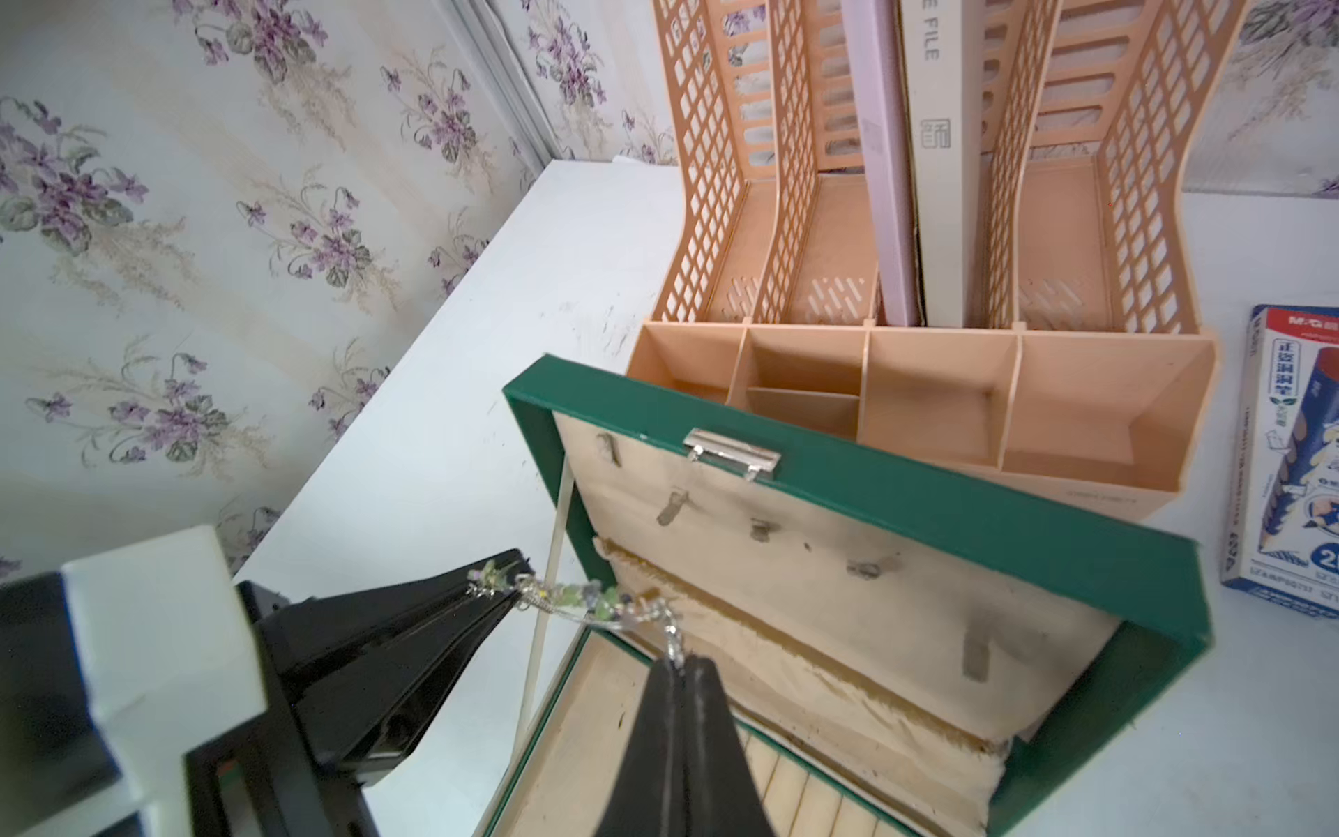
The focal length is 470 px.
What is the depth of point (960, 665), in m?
0.170
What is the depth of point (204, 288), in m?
0.471
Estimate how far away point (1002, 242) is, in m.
0.331
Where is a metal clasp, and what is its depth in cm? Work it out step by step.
Location: (727, 451)
Edges: (683, 442), (774, 470)
Size in pixels = sqrt((774 - 683)^2 + (470 - 442)^2) = 95 px
True size ≈ 3.1 cm
Distance from the camera = focal length * true size / size in pixels = 470 * 3.1 / 95 = 15.3 cm
